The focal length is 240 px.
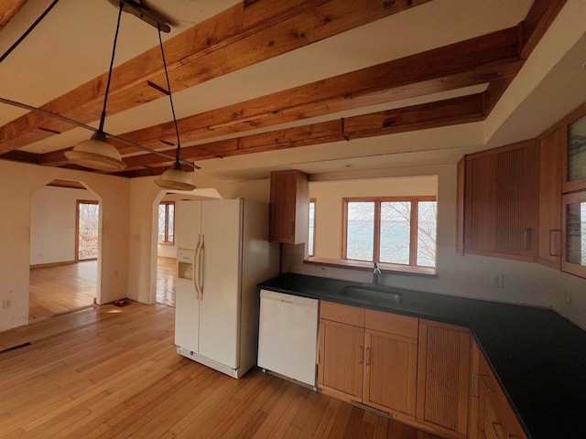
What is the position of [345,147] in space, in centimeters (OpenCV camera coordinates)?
(48, -65, 221)

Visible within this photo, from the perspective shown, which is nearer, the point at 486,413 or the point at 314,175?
the point at 486,413

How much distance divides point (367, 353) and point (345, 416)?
0.54 meters

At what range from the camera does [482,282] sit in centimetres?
218

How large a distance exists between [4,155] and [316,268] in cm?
429

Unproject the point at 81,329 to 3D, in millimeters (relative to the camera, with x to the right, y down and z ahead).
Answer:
(-2895, 1507, 3338)

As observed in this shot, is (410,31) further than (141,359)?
No

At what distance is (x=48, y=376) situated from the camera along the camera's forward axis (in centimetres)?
238

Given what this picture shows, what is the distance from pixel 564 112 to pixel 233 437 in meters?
2.86

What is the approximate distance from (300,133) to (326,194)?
4.18 metres

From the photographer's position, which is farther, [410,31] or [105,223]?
[105,223]

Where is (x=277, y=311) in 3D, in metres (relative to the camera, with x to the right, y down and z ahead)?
(-0.15, 0.92, 2.44)

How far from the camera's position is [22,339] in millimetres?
3027

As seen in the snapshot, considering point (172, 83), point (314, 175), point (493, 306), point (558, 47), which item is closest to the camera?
point (558, 47)

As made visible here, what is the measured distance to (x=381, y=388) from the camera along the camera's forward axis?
2.00 meters

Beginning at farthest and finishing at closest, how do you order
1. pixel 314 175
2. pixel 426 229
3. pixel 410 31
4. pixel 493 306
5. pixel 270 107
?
1. pixel 426 229
2. pixel 314 175
3. pixel 493 306
4. pixel 270 107
5. pixel 410 31

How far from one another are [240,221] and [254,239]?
0.89 feet

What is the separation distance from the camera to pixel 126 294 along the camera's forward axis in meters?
4.53

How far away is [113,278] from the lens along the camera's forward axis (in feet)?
14.2

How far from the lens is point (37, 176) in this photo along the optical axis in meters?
3.52

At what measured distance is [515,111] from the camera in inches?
47.8

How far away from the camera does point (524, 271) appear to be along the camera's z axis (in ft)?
6.61

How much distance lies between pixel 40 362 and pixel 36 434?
3.93 feet
